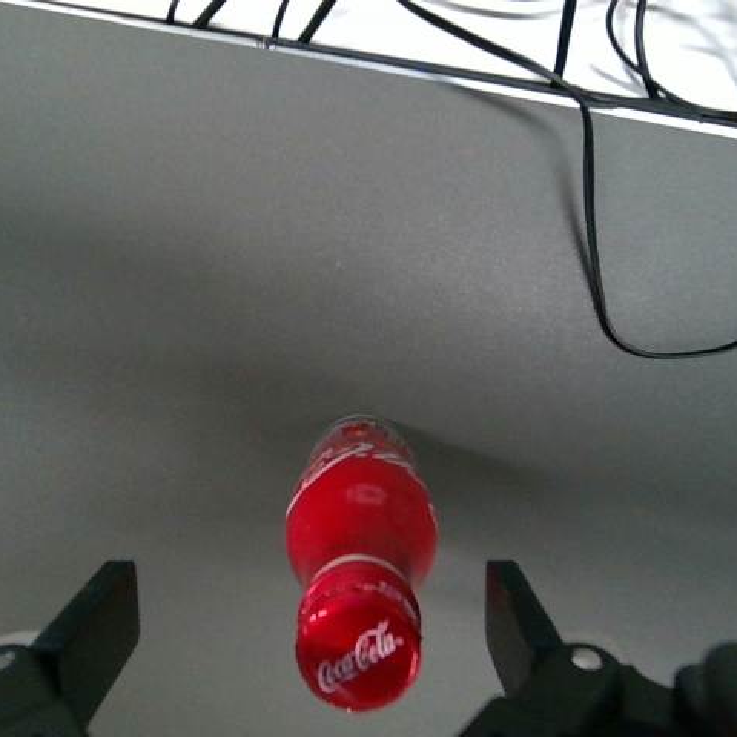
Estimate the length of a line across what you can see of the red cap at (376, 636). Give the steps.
Physical span ~ 2.5 cm
Edges: (298, 636), (419, 636)
Apparent span = 419 - 298 = 121 px
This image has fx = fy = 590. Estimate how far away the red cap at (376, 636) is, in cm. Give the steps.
Distance = focal length * physical span / apparent span = 590 * 2.5 / 121 = 12.2 cm
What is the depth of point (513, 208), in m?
0.298
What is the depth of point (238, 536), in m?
0.311
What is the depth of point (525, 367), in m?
0.302
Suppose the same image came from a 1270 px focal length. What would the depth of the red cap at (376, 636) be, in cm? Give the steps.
Distance = focal length * physical span / apparent span = 1270 * 2.5 / 121 = 26.2 cm
